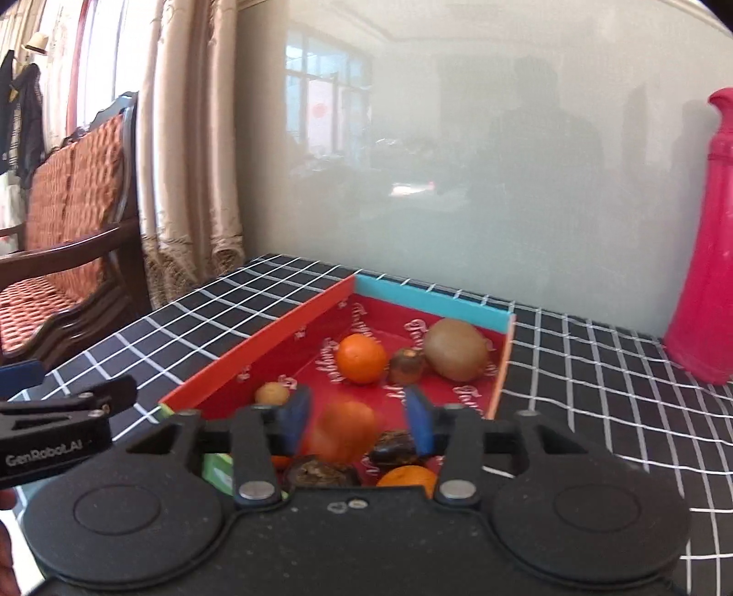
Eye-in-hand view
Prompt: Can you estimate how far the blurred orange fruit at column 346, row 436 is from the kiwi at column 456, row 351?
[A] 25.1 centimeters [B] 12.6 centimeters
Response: B

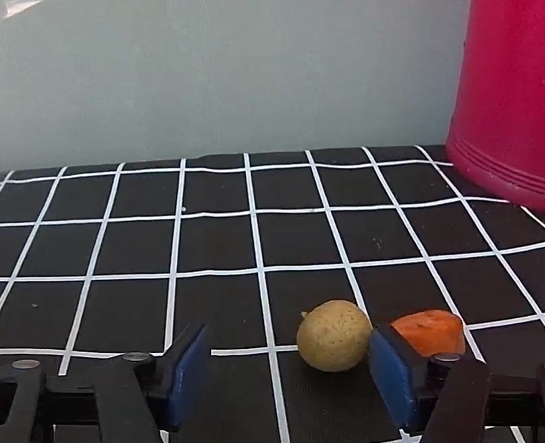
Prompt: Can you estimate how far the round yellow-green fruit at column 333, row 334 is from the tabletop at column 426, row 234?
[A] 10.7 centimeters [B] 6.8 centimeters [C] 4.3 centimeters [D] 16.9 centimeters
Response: A

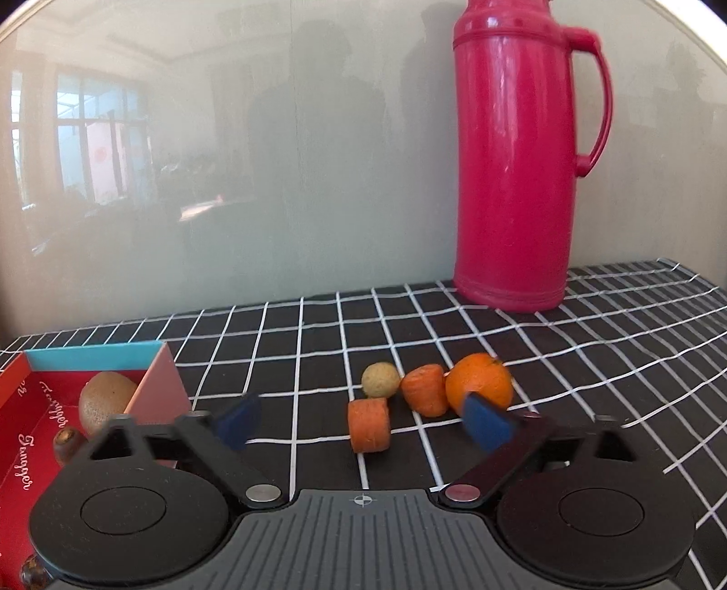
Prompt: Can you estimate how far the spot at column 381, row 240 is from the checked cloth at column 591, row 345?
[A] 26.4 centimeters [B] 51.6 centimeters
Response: A

